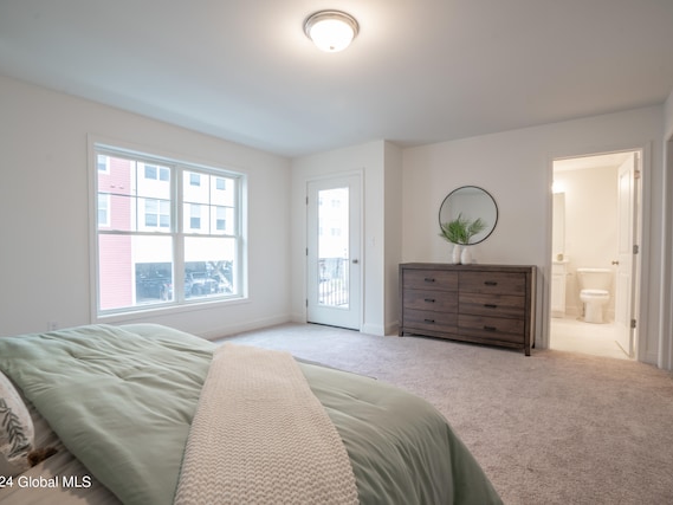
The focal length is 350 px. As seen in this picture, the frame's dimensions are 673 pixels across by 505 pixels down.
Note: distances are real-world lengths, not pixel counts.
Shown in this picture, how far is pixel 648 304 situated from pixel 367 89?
325 cm

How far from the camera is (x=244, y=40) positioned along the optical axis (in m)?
2.23

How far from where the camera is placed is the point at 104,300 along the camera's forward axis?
3.40m

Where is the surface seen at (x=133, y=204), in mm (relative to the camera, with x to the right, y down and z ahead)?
(-2081, -498, 3631)

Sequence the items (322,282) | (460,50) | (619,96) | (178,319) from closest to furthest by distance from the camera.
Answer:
(460,50) → (619,96) → (178,319) → (322,282)

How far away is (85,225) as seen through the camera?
3199mm

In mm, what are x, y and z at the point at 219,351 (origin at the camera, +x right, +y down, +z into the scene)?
(-509, 434, 1532)

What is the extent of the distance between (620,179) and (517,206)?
1.37 meters

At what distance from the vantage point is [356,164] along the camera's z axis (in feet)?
14.7

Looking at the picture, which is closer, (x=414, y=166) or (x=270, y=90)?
(x=270, y=90)

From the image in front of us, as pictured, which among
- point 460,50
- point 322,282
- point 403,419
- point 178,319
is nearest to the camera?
point 403,419

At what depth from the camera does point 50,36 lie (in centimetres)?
223

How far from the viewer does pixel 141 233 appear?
3676 millimetres

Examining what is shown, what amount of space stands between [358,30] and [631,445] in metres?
2.82

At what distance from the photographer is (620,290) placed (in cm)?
375

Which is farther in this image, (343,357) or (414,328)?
(414,328)

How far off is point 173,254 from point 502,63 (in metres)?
3.65

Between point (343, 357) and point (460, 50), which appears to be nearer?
point (460, 50)

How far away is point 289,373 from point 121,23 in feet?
7.38

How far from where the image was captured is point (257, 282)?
474 cm

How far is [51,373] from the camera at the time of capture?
124cm

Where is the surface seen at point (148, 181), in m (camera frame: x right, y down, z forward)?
(-1.99, -0.76, 3.76)

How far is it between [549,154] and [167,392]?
4.03 meters
